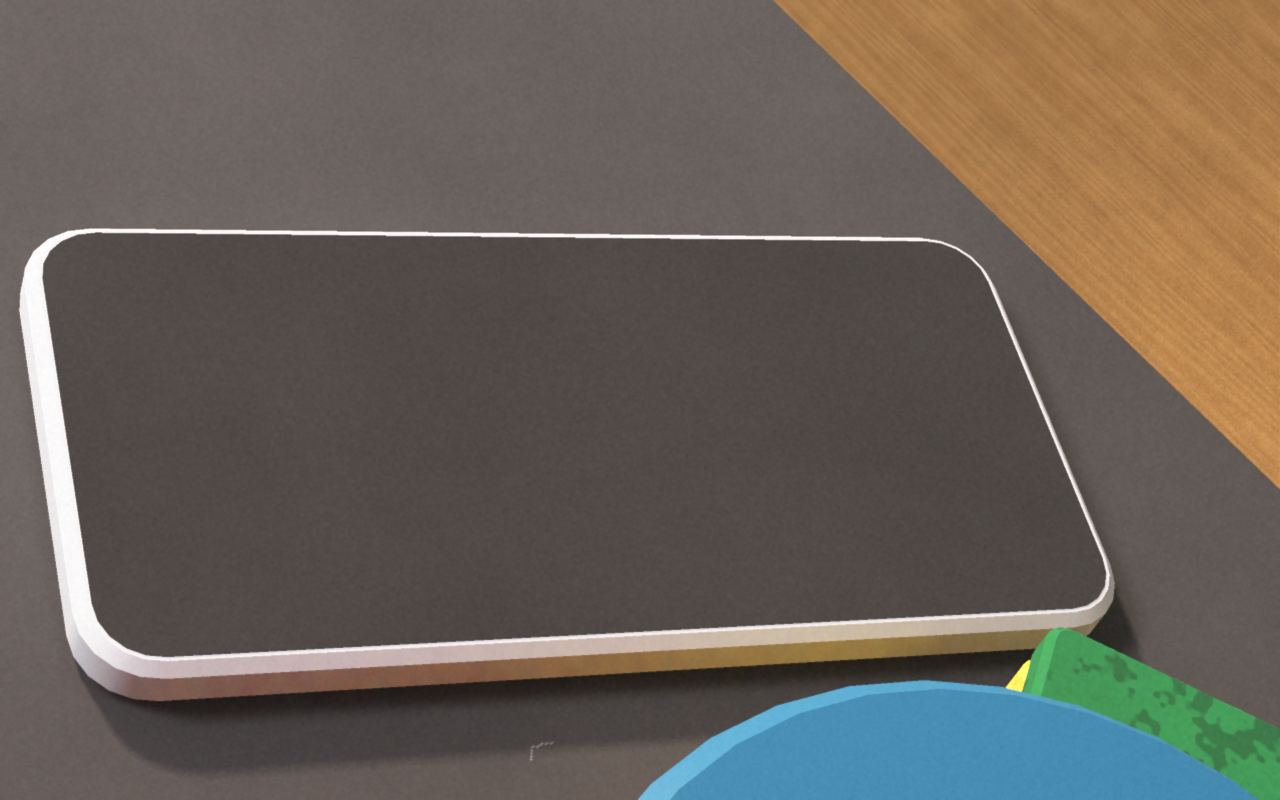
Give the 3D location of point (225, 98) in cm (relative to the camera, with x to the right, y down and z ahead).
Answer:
(-5.9, -4.3, 37.0)

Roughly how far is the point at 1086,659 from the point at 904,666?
0.05 meters

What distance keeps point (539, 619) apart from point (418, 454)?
0.091 ft

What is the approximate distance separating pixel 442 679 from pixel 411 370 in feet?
0.14

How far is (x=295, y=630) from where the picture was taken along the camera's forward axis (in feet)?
1.01

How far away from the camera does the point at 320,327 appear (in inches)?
13.32

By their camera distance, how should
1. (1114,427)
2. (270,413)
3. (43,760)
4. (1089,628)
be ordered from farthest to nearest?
1. (1114,427)
2. (1089,628)
3. (270,413)
4. (43,760)

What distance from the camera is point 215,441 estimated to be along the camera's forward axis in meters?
0.32

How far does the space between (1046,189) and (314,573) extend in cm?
133.4

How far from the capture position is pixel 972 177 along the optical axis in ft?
5.22

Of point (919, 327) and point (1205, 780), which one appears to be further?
point (919, 327)

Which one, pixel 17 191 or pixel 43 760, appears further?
pixel 17 191

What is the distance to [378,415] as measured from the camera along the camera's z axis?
33.2 centimetres

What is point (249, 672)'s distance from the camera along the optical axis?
0.30 metres

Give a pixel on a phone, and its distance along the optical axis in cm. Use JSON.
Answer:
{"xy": [537, 457], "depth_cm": 33.6}

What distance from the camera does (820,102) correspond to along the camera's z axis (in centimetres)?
40.9

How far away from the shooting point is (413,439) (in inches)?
13.06

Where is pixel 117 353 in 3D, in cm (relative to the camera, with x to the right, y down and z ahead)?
(-6.6, -0.6, 32.6)
